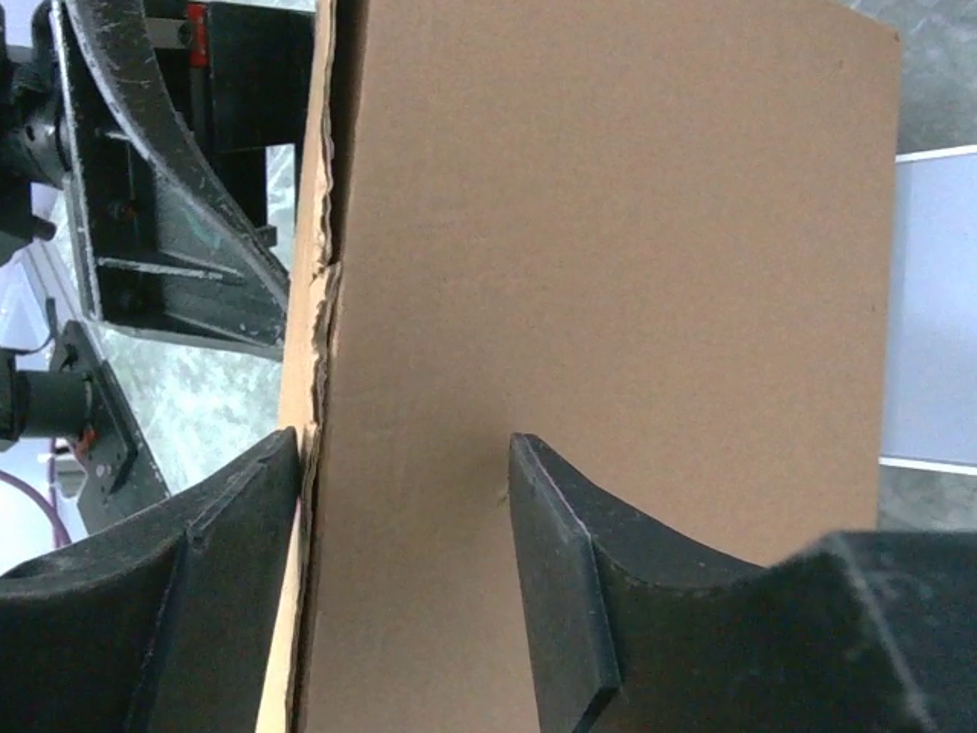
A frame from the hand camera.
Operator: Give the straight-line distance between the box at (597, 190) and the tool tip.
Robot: ~7.7 cm
